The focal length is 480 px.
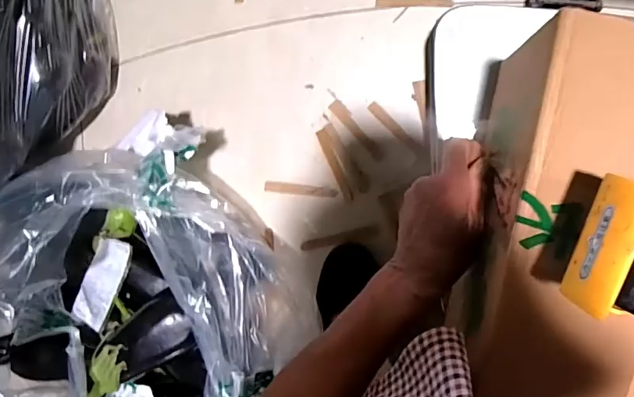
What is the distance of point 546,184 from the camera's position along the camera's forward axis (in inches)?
9.51

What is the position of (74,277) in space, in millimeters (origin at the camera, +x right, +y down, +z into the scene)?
(-339, 86, 590)

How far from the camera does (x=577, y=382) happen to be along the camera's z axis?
0.768ft

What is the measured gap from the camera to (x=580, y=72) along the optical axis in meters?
0.23

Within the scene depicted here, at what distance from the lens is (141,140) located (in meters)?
0.51

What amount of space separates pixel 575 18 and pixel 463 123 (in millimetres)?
226

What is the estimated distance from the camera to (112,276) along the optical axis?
1.834ft

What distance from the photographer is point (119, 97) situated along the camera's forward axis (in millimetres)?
619

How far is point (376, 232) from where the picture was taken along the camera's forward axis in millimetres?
576

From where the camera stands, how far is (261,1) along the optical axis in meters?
0.56

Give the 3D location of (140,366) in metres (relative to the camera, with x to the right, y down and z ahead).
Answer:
(-0.218, 0.178, 0.512)

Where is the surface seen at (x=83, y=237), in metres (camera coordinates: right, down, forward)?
(-0.296, 0.034, 0.547)

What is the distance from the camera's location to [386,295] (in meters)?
0.34

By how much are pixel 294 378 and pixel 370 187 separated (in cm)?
29.5
